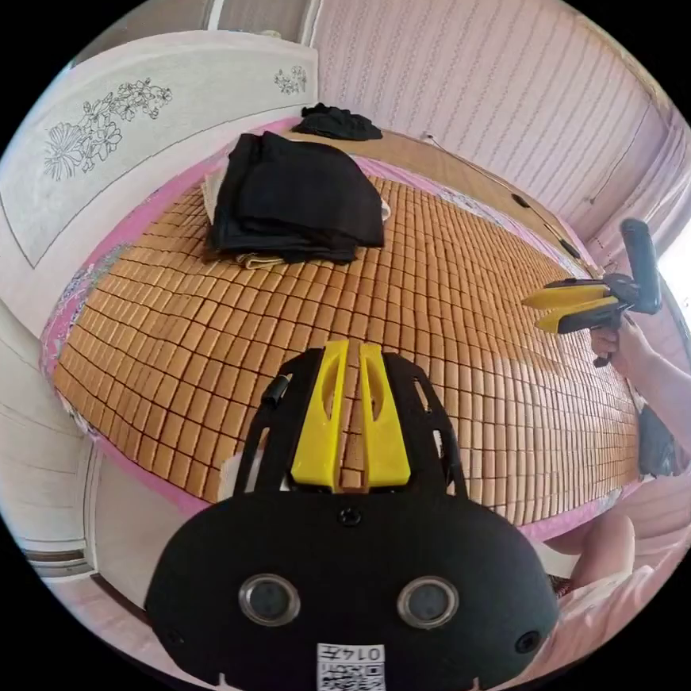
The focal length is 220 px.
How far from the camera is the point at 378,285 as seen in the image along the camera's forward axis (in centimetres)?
33.1

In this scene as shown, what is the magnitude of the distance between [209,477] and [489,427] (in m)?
0.336

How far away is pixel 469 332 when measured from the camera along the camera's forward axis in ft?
1.064

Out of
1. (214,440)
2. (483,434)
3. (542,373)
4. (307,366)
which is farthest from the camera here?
(542,373)

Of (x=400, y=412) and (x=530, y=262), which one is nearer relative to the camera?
(x=400, y=412)

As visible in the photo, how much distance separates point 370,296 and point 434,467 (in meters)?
0.279

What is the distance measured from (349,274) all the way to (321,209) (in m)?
0.106

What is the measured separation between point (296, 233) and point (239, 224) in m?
0.081

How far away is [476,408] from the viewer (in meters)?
0.260

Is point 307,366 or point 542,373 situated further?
point 542,373

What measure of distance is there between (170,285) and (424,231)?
20.36 inches

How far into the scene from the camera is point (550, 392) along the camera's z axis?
29.6cm

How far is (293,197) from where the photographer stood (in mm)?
267

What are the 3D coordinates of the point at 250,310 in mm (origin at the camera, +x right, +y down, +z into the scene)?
(-123, -44, 272)

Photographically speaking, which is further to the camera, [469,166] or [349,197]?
[469,166]

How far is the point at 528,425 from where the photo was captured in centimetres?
25.8

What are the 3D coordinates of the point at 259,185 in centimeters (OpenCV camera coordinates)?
(-12.4, -22.2, 25.2)

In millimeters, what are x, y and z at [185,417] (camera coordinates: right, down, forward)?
(-172, 77, 197)

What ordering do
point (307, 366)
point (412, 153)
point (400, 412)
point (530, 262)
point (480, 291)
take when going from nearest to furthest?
point (400, 412), point (307, 366), point (480, 291), point (530, 262), point (412, 153)

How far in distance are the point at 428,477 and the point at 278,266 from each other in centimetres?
32.7

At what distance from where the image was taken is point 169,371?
0.701 feet

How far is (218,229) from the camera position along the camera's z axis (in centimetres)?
24.9

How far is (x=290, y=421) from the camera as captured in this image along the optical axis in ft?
0.251
